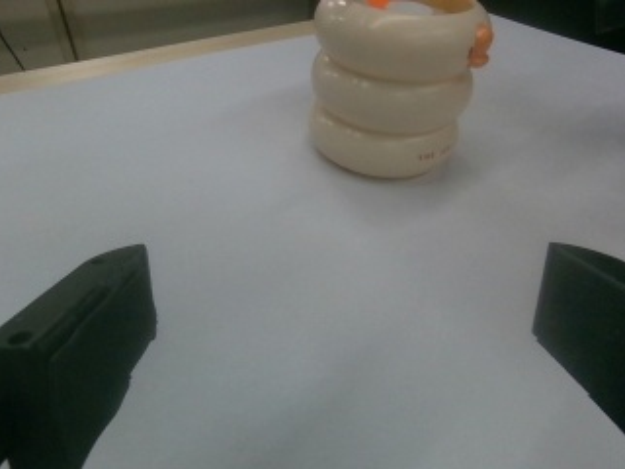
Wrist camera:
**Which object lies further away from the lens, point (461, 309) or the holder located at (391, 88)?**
holder located at (391, 88)

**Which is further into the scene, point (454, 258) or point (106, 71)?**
point (106, 71)

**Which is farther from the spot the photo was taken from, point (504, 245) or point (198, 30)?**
point (198, 30)

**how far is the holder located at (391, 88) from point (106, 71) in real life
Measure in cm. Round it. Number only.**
33

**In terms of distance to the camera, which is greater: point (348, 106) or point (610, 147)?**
point (610, 147)

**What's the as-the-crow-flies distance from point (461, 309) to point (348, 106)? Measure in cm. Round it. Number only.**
13

